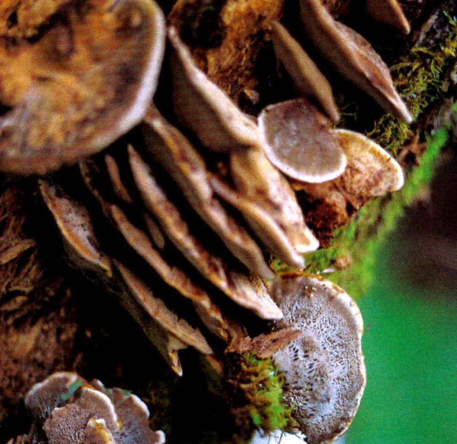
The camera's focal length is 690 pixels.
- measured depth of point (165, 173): 0.244m
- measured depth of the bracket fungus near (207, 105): 0.225m
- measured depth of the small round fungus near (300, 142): 0.267m
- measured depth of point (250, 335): 0.298m
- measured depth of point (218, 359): 0.304m
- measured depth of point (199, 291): 0.260m
